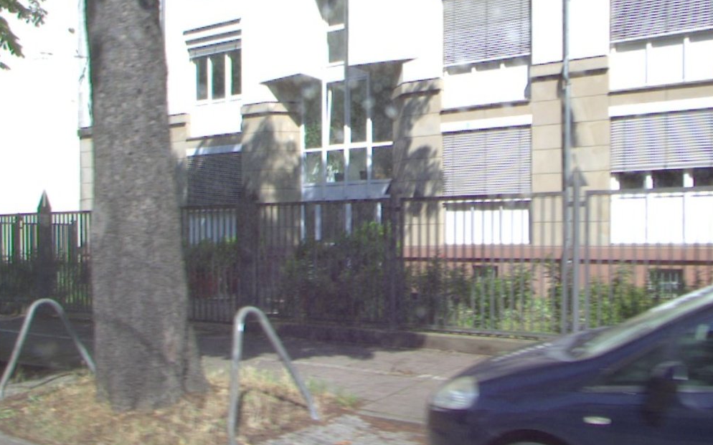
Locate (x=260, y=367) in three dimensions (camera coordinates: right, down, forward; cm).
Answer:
(-111, 164, 828)

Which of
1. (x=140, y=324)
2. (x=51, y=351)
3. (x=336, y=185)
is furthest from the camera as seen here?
(x=336, y=185)

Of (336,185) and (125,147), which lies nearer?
(125,147)

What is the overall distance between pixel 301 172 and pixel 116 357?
13.2 metres

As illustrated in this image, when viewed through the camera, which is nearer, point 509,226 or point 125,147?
point 125,147

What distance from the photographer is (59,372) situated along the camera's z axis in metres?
8.40

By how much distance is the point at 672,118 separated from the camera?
13.0m

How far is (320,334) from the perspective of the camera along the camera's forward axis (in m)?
10.1

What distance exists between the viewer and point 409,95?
16.3 meters

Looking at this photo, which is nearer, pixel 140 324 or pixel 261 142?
pixel 140 324

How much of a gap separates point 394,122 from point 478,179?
5425 mm

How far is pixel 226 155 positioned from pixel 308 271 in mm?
9837

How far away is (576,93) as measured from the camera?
46.1 feet

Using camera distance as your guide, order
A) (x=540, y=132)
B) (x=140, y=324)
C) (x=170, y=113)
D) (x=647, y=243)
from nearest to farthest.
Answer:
(x=140, y=324) → (x=170, y=113) → (x=647, y=243) → (x=540, y=132)

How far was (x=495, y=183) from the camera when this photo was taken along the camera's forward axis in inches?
595

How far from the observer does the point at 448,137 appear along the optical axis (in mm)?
15796

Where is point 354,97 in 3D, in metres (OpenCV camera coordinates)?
(-0.03, -3.32, 19.58)

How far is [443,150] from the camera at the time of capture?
15859mm

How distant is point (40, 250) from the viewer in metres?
14.2

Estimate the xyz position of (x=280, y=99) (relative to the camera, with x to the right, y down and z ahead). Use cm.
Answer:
(-199, -311, 1880)

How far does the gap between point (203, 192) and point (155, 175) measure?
14.5 metres

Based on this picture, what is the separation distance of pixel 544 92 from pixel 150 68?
10266 mm

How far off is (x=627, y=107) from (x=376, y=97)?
25.5 ft
